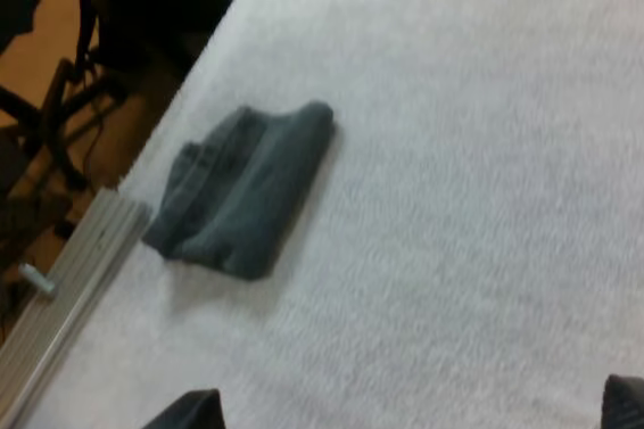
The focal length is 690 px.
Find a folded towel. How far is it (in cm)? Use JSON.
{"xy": [246, 188], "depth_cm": 59.9}
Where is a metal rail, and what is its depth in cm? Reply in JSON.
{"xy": [68, 290], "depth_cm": 68.1}
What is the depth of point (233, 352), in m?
0.55
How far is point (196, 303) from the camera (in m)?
0.60
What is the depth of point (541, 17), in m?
0.54
